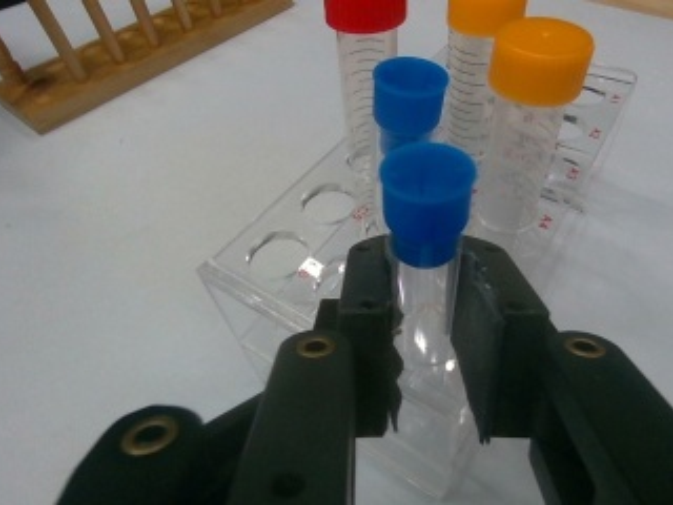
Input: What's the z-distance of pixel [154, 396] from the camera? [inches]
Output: ~7 inches.
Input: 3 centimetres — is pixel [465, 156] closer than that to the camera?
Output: Nope.
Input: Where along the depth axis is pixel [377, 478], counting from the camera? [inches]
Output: ~6 inches.
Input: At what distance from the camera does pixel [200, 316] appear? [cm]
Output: ~21 centimetres.
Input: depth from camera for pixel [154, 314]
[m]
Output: ~0.21 metres.
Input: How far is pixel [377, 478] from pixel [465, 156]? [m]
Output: ~0.13 metres.
